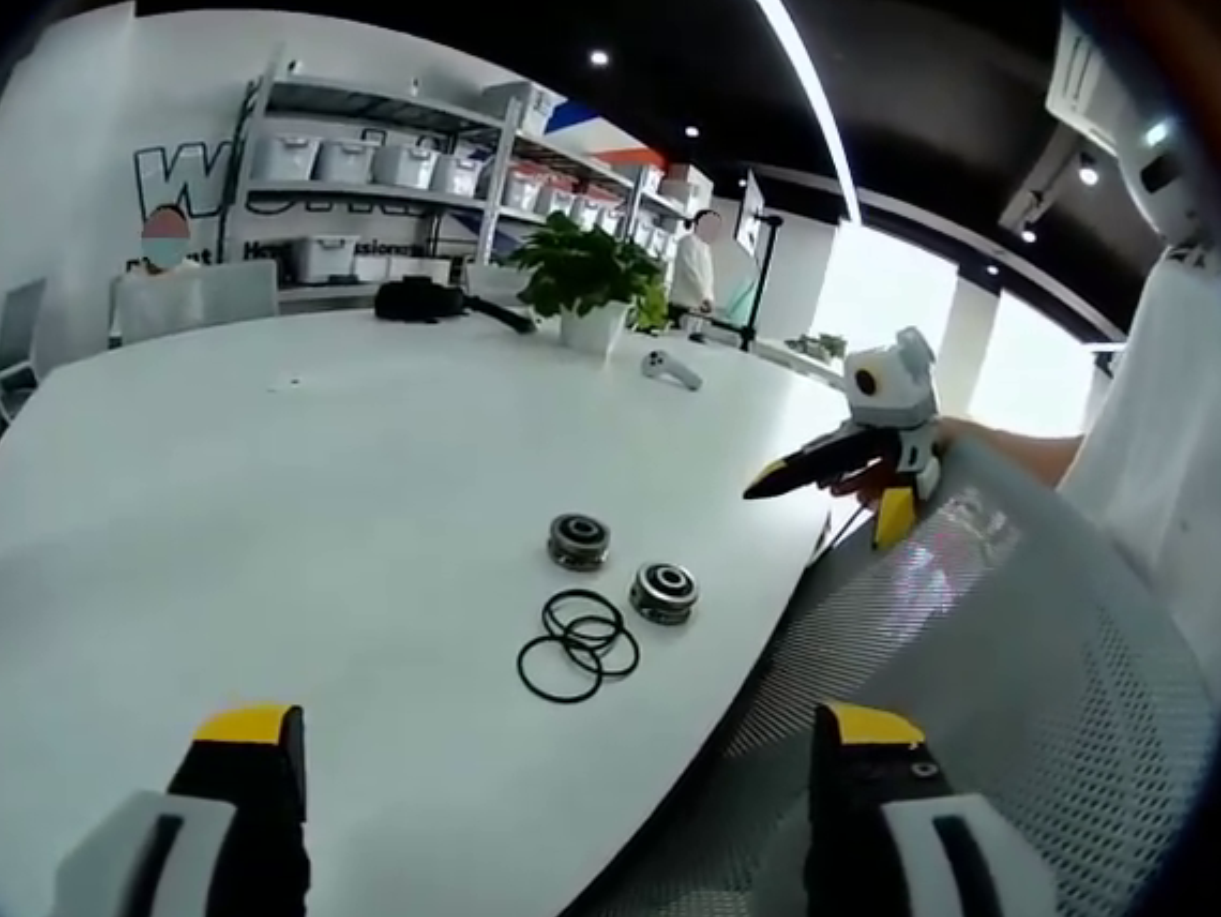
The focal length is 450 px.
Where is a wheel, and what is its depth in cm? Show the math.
Pixel: (660, 590)
Opposite edges: (630, 594), (697, 594)
Apparent span = 697 - 630 = 67 px
Actual span: about 4.1 cm
Distance = focal length * actual span / apparent span = 450 * 4.1 / 67 = 27.5 cm
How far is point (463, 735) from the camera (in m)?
0.176
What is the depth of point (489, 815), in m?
0.146
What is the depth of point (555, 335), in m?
1.079
